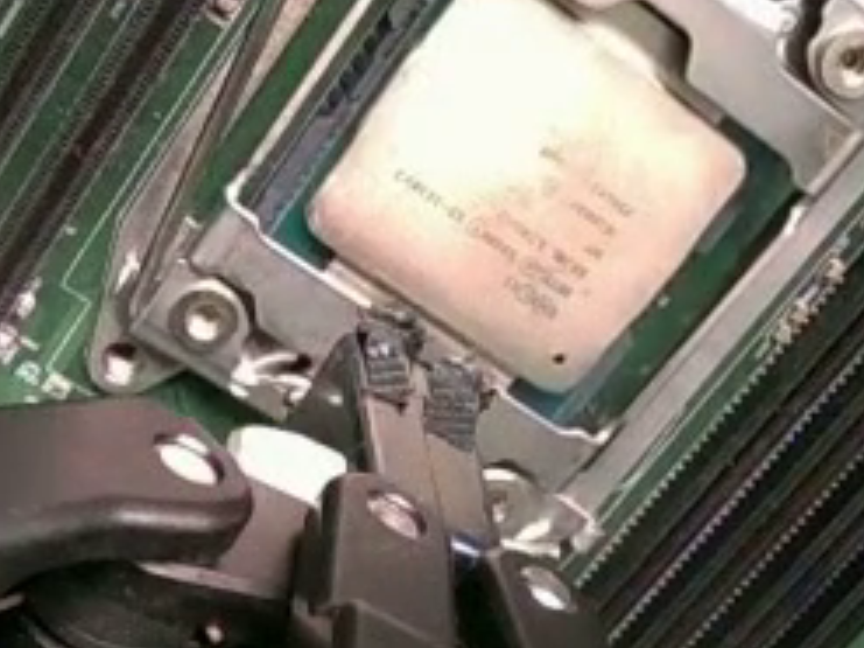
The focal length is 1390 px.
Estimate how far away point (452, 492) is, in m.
0.144
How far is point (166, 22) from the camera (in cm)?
16.3
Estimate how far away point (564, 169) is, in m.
0.166
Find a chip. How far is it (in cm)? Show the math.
Position in the image: (522, 187)
Opposite edges: (394, 83), (665, 282)
Size in pixels = sqrt((665 - 394)^2 + (282 - 83)^2) = 336 px
Physical size ≈ 4.2 cm
Depth = focal length * physical size / size in pixels = 1390 * 4.2 / 336 = 17.4 cm
